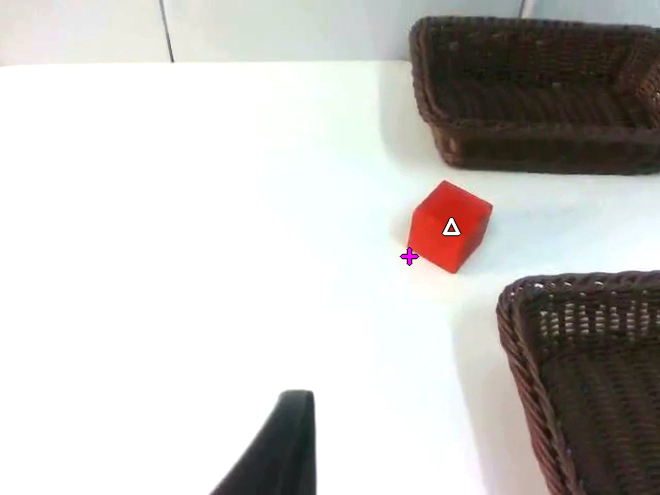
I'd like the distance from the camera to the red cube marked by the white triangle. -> 0.511 m
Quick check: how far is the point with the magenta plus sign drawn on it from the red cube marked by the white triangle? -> 0.057 m
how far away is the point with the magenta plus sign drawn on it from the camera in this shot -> 0.554 m
